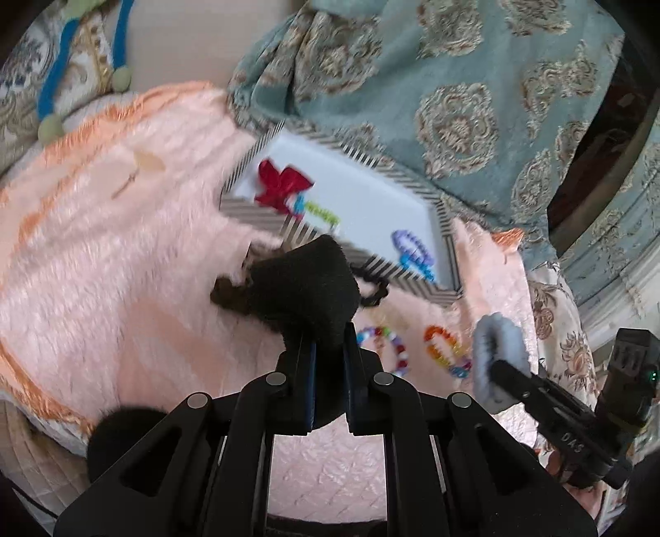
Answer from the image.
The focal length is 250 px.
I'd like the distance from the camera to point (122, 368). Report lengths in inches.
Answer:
5.7 in, roughly.
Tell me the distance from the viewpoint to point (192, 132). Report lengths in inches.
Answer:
About 12.9 in from the camera.
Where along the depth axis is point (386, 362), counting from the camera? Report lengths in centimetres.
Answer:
I'd estimate 24.4 cm.
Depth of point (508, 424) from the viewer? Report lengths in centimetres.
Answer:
About 26.2 cm from the camera.
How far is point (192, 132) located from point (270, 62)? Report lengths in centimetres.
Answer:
approx 19.4 cm
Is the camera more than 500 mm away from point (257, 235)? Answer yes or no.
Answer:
No
